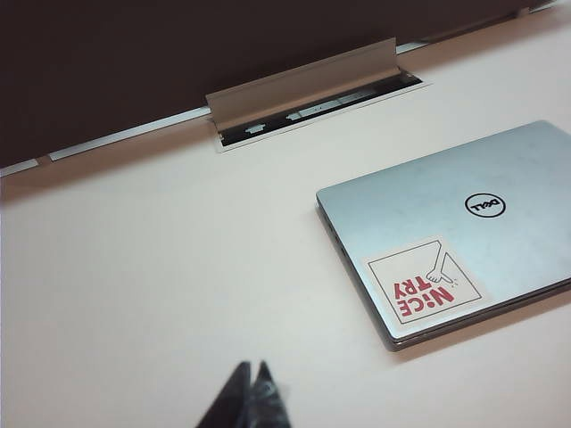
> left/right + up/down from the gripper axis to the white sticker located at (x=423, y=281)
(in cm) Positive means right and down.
13.0, 16.2
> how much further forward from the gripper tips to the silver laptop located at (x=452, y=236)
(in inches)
11.5
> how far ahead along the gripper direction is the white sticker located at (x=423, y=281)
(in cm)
24.3
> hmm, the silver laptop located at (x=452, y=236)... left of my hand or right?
right
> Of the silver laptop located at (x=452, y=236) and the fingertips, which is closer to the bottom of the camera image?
the fingertips
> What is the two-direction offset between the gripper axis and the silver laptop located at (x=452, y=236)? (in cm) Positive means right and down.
17.1, 14.3
